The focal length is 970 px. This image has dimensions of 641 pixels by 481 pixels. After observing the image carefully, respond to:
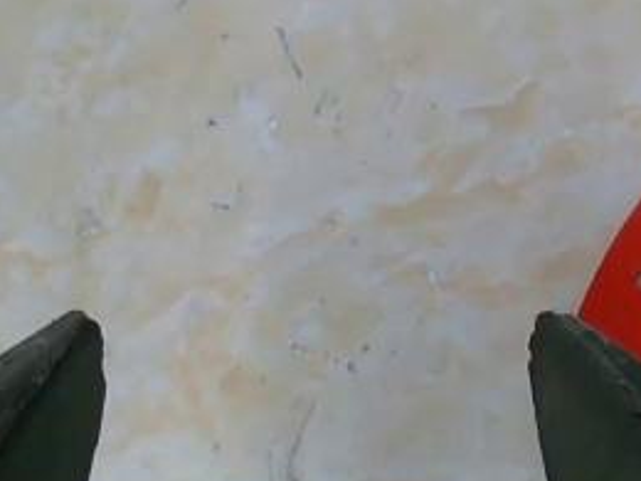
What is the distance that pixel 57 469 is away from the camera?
125 mm

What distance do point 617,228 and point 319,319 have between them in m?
0.102

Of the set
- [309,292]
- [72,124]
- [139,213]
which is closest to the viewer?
[309,292]

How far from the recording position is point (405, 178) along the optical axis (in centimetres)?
32.7

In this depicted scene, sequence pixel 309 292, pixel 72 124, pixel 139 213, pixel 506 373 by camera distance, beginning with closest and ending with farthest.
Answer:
pixel 506 373 → pixel 309 292 → pixel 139 213 → pixel 72 124

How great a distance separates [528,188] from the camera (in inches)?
12.20

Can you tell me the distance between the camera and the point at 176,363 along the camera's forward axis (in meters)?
0.344

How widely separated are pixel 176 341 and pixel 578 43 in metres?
0.172

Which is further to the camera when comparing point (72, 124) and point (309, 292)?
point (72, 124)

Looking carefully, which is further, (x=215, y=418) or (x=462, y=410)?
(x=215, y=418)

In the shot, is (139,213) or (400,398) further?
(139,213)

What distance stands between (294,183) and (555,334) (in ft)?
0.709

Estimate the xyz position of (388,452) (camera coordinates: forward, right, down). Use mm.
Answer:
(306, 22, 66)

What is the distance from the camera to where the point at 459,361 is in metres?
0.305

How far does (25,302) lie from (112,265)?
0.132 ft

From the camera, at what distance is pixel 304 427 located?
320 mm

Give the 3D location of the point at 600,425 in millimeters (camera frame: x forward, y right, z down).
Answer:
(112, 33, 21)

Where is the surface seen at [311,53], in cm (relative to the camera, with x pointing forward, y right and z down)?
(35.4, -0.3, -6.9)

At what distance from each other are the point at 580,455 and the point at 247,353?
22.1 centimetres

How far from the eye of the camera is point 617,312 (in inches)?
11.26

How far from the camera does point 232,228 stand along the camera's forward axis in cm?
34.9

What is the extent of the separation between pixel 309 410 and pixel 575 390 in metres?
0.205

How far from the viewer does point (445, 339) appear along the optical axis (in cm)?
30.8
